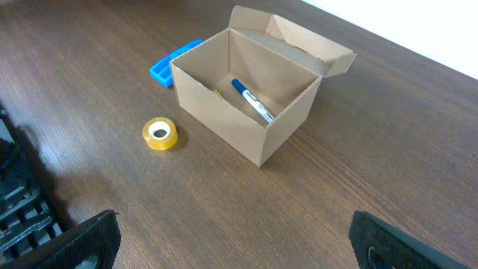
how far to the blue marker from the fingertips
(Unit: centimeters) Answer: Approximately 37.5cm
